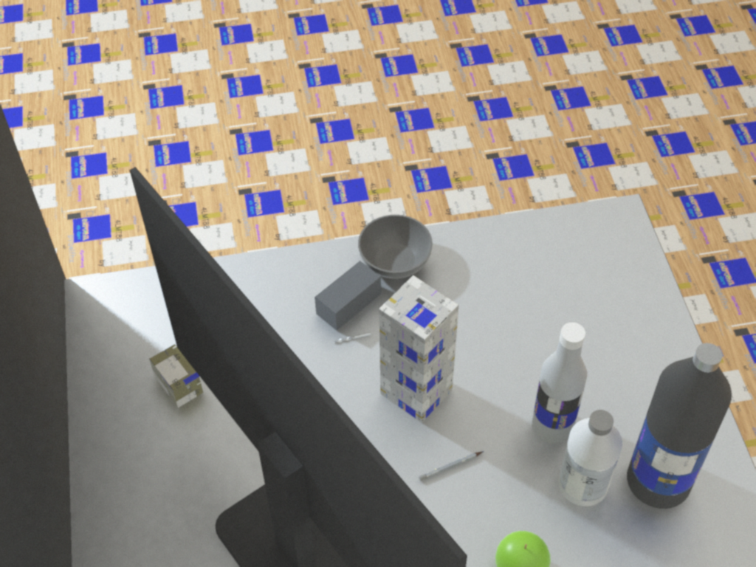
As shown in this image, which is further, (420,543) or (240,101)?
(240,101)

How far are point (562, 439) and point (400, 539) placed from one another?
1.810 feet

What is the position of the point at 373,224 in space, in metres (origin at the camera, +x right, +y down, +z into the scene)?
(-0.007, -0.093, 1.802)

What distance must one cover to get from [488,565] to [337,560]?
197 millimetres

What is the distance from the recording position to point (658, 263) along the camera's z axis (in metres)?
1.801

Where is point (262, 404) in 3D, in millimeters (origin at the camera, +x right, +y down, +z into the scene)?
(-130, 136, 1301)

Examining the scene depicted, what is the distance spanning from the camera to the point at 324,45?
321.5cm

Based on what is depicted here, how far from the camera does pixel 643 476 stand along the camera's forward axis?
1516mm

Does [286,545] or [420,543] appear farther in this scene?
[286,545]

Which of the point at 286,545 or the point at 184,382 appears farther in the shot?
the point at 184,382

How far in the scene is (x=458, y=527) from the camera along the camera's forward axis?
1539mm

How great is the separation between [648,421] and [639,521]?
17.3cm

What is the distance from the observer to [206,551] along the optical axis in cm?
152.2

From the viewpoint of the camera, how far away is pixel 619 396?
5.439 feet

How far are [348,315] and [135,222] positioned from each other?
1.253m

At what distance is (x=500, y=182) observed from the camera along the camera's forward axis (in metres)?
2.903

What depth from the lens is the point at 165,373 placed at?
1632mm
